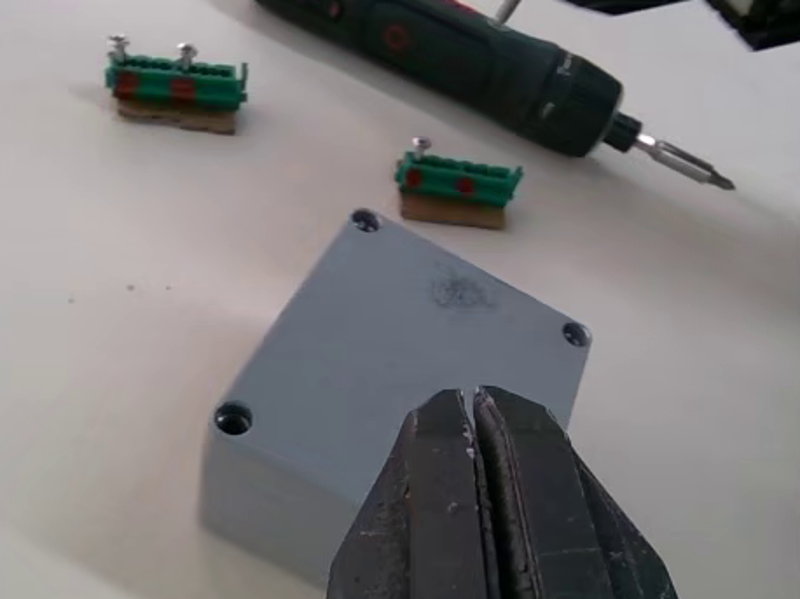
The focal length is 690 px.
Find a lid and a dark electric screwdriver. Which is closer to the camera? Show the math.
Lid: at (439, 315), depth ≈ 16.8 cm
Dark electric screwdriver: at (421, 46), depth ≈ 28.0 cm
Compare the depths: 16.8 < 28.0
Closer to the camera: lid
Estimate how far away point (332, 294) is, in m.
0.161
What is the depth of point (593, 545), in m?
0.064
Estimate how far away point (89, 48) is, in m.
0.252
